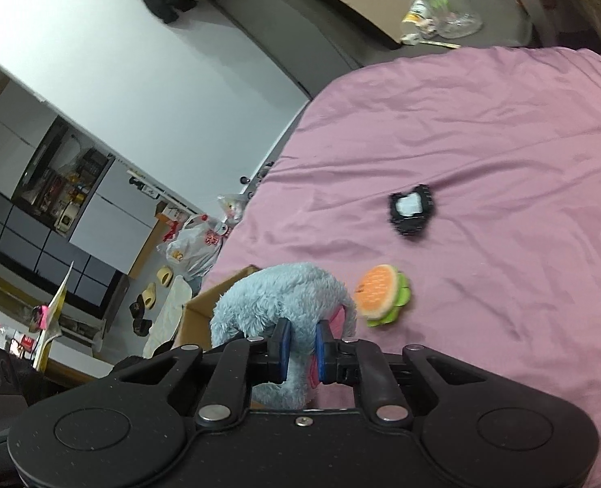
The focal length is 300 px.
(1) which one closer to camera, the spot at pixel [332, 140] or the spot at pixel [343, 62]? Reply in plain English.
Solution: Of the spot at pixel [332, 140] and the spot at pixel [343, 62], the shallower in depth is the spot at pixel [332, 140].
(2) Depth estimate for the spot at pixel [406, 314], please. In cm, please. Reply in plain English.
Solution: The camera sees the spot at pixel [406, 314] at a depth of 27.4cm.
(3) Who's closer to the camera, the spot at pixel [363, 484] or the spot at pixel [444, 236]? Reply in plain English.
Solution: Out of the spot at pixel [363, 484] and the spot at pixel [444, 236], closest to the camera is the spot at pixel [363, 484].
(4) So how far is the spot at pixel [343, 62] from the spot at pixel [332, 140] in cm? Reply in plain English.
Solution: The distance from the spot at pixel [343, 62] to the spot at pixel [332, 140] is 100.4cm.
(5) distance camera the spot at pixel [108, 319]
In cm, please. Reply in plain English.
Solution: The estimated depth of the spot at pixel [108, 319] from the camera is 250.6cm.
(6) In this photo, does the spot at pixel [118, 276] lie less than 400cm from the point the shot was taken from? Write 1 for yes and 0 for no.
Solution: 1
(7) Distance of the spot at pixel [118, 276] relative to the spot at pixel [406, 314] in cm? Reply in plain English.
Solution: The spot at pixel [406, 314] and the spot at pixel [118, 276] sit about 309.2cm from each other.
